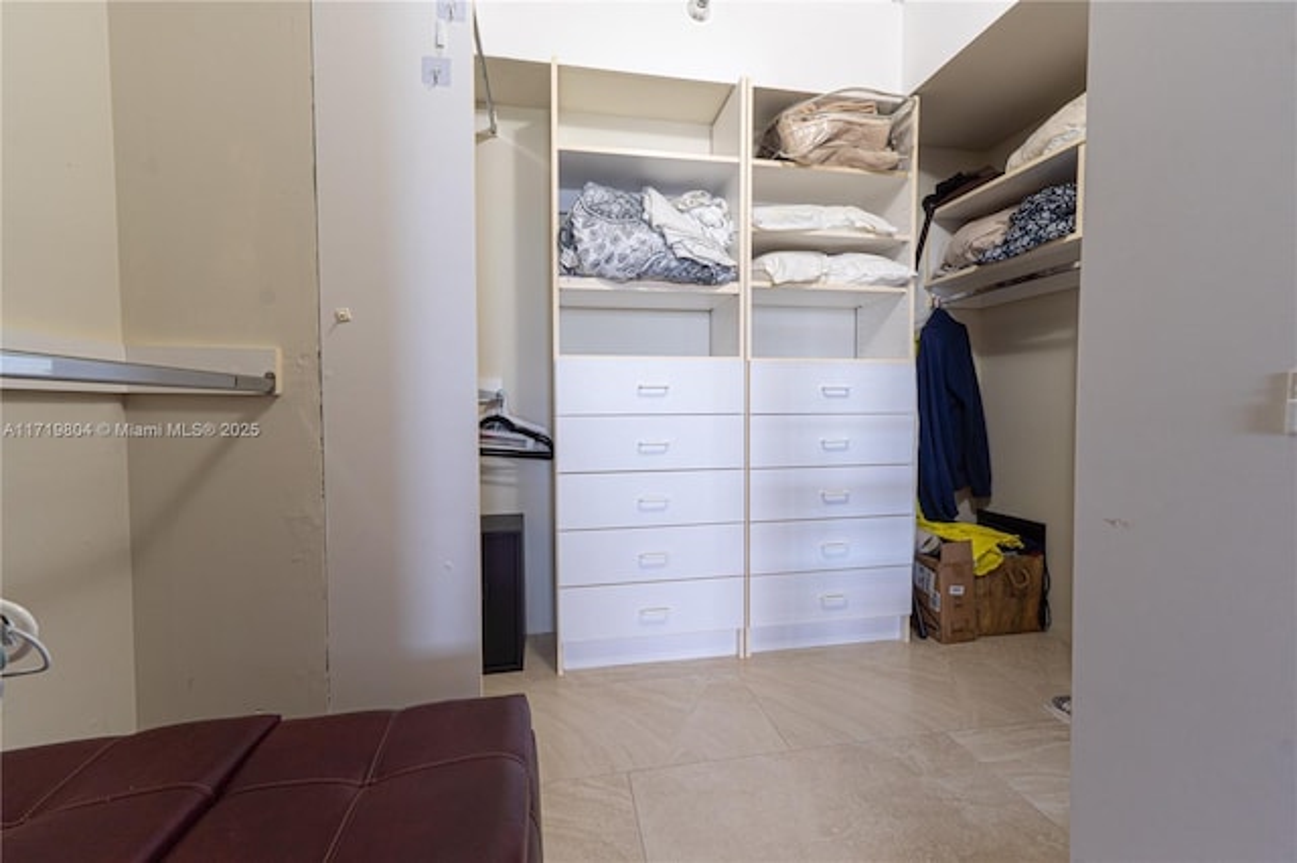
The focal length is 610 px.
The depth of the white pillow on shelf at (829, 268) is 2.00 m.
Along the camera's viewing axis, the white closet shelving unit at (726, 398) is 1.92 m out.
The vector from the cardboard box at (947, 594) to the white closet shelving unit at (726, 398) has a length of 1.01 m.
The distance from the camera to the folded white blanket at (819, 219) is 1.98 m.
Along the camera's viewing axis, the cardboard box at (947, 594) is 2.05 m out.
